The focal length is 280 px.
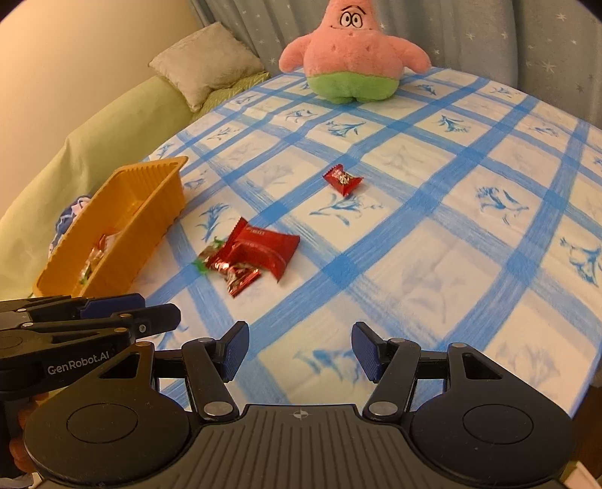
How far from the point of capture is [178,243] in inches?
12.93

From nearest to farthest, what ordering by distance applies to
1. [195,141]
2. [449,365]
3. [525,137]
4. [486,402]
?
[486,402] < [449,365] < [525,137] < [195,141]

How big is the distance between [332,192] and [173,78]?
1225mm

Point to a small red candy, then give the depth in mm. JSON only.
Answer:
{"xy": [342, 179], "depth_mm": 288}

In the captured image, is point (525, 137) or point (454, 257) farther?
point (525, 137)

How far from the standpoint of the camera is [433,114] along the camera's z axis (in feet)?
1.144

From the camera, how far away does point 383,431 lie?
50 millimetres

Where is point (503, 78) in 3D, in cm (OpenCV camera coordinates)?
(42.0, -37.7, 37.1)

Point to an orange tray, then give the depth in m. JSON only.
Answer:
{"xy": [124, 240], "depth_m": 0.277}

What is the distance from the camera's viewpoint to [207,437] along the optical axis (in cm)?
4.7

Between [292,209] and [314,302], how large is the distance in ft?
0.390

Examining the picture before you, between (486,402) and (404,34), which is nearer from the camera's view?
(486,402)

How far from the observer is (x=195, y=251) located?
309mm

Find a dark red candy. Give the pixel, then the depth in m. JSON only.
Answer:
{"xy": [240, 278], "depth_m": 0.255}

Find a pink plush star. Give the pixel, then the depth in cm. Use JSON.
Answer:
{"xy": [353, 56], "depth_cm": 32.8}

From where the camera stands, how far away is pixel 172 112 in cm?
114.6

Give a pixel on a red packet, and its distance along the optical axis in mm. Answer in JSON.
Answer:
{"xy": [263, 248], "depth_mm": 244}

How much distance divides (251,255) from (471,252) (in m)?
0.195

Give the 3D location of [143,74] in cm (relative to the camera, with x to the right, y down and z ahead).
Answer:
(-87.0, -102.8, 111.9)

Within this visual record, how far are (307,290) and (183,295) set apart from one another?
0.134 m

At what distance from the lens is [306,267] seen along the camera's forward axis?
0.252 m

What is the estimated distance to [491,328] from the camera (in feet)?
0.550
